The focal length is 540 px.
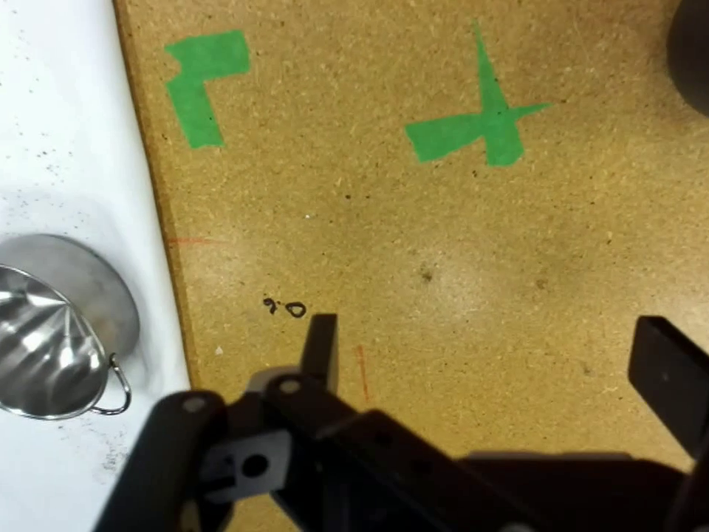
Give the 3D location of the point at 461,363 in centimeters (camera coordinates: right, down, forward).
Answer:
(7.7, 6.9, 38.3)

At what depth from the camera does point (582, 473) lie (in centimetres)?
9.0

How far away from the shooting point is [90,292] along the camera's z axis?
36.5cm

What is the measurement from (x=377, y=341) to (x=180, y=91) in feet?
0.68

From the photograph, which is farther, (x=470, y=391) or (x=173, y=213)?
(x=470, y=391)

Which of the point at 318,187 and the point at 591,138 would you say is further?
the point at 318,187

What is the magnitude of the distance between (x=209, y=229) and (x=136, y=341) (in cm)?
11.5

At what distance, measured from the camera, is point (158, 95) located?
331 mm

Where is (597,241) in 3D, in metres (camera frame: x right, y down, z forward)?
(0.149, -0.015, 0.324)

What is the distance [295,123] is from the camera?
1.065ft

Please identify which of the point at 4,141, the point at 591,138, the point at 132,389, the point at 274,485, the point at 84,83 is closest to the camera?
the point at 274,485

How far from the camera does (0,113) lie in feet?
1.14

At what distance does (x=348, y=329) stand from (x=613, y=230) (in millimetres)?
187

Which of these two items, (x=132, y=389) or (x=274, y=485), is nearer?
(x=274, y=485)

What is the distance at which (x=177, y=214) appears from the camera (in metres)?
0.37

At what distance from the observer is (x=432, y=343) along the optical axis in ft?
1.25

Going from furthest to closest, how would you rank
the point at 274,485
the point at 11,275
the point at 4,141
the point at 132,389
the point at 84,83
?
the point at 132,389 > the point at 11,275 > the point at 4,141 > the point at 84,83 > the point at 274,485

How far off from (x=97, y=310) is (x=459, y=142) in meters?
0.26

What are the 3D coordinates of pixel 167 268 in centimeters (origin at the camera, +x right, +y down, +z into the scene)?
(-13.0, 0.2, 38.7)

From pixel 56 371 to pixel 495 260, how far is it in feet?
1.07

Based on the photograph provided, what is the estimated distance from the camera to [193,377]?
0.43 m

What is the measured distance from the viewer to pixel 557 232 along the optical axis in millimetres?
326

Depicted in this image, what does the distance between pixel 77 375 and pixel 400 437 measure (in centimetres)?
37.5
